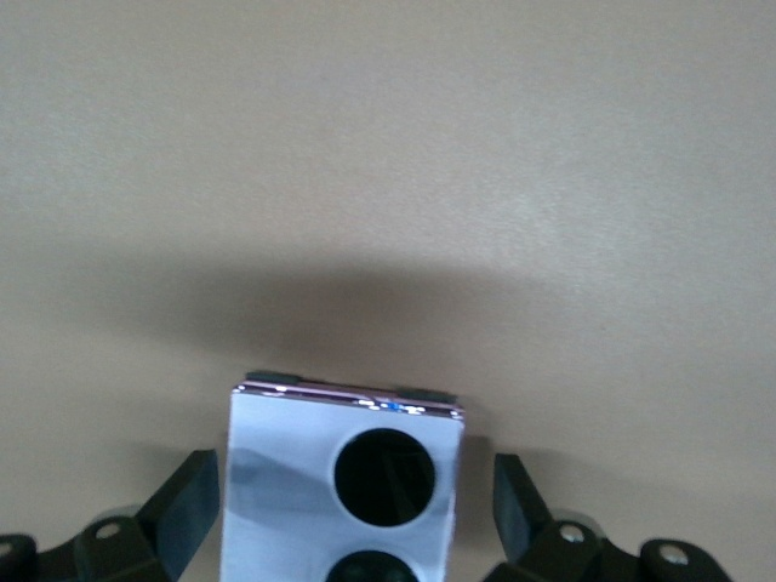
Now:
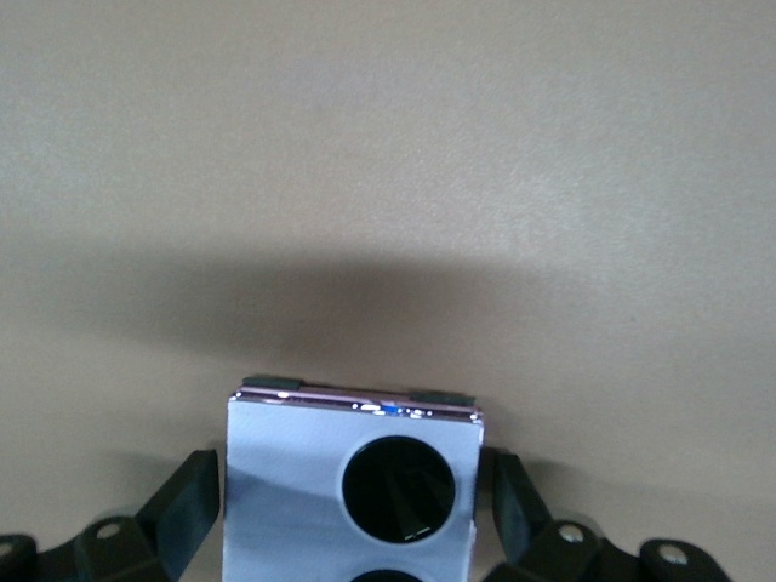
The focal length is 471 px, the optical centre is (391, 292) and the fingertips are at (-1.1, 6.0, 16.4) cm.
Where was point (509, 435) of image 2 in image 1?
[489, 431]
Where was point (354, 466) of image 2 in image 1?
[345, 455]
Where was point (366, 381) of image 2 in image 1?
[359, 378]
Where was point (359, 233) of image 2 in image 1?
[355, 243]
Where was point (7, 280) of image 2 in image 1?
[31, 278]
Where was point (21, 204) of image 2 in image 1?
[47, 207]
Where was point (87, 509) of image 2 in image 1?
[94, 499]
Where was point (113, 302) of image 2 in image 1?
[128, 300]
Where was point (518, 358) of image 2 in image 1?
[498, 361]
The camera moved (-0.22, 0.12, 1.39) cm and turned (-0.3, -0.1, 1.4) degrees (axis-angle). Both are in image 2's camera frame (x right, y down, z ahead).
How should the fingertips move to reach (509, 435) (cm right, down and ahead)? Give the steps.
Same point in image 1: (489, 431)
Lens distortion: small
Without the rotation = (489, 431) rotated by (0.3, 0.1, -1.4) degrees = (493, 426)
Shift in x = 493 - 509 = -16 px
Pixels from centre = 493 - 391 = 102 px
Depth = (focal length * move right - pixels from centre * move ahead) / shift = (471 * (-0.22) - 102 * 1.39) / (-16) = (-103.62 - 141.78) / (-16) = -245.4 / (-16) = 15.3 cm
Right of the camera = (x - centre x) * depth / focal length = (509 - 391) * 15.3 / 471 = 3.8 cm
Down from the camera = (y - centre y) * depth / focal length = (435 - 292) * 15.3 / 471 = 4.6 cm
Offset = (right, down, depth) - fingertips = (3.8, 4.6, 15.3) - (-1.1, 6.0, 16.4) = (4.9, -1.4, -1.1) cm
Is that point where the fingertips would close? maybe
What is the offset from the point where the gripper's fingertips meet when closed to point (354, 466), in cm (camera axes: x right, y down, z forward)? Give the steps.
Same point in image 1: (345, 455)
Lens distortion: small
Without the rotation = (345, 455) rotated by (0.3, 0.1, -1.4) degrees = (350, 453)
Shift in y = 453 - 466 = -13 px
Pixels from centre = 453 - 292 = 161 px
Depth = (focal length * move down - pixels from centre * move ahead) / shift = (471 * 0.12 - 161 * 1.39) / (-13) = (56.52 - 223.79) / (-13) = -167.27 / (-13) = 12.9 cm
Right of the camera = (x - centre x) * depth / focal length = (354 - 391) * 12.9 / 471 = -1.0 cm
Down from the camera = (y - centre y) * depth / focal length = (466 - 292) * 12.9 / 471 = 4.8 cm
Offset = (right, down, depth) - fingertips = (-1.0, 4.8, 12.9) - (-1.1, 6.0, 16.4) = (0.1, -1.2, -3.5) cm
Is that point where the fingertips would close? maybe
